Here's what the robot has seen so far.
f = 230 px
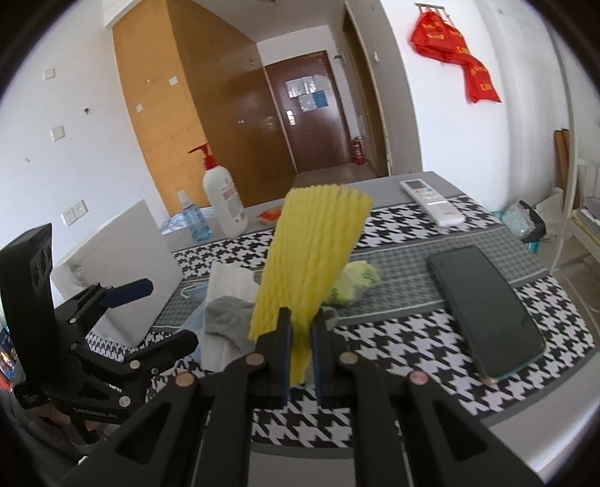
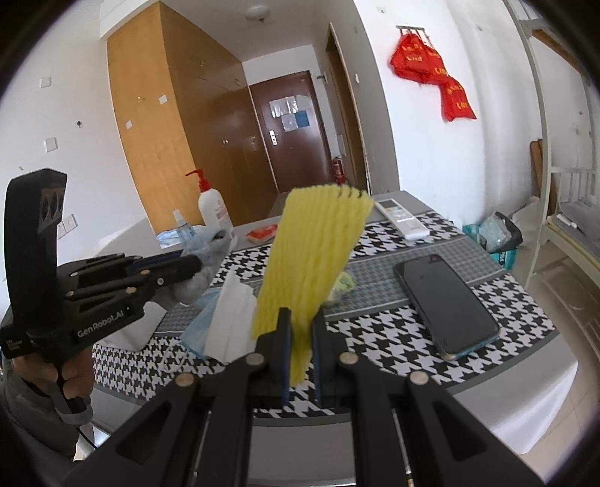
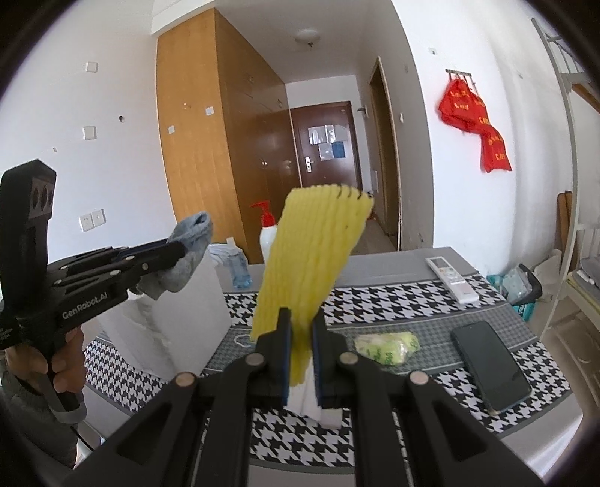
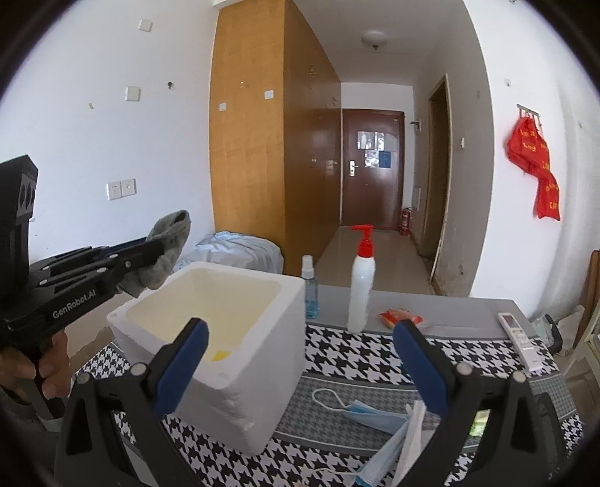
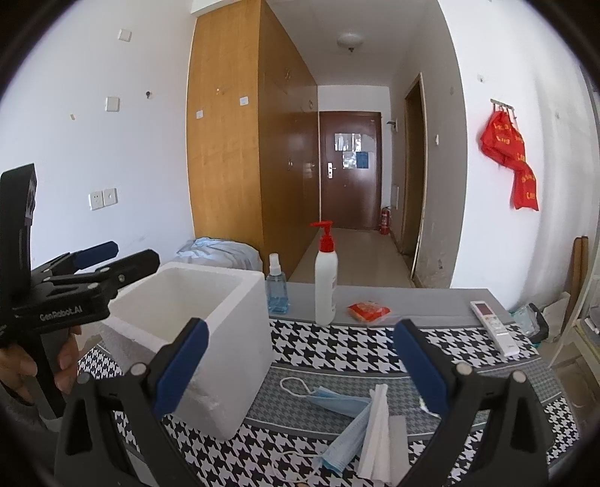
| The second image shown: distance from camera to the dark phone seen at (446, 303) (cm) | 21.2 |
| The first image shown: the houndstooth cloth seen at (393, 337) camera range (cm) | 18.1 |
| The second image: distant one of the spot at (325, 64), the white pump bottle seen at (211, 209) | spot at (325, 64) |
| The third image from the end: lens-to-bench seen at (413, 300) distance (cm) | 38.9 |
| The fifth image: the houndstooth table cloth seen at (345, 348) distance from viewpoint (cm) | 36.7 |
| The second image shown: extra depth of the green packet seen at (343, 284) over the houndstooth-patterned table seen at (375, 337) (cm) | 5.6 |
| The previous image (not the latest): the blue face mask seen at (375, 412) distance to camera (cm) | 21.1 |
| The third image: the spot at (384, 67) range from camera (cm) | 141.4 |
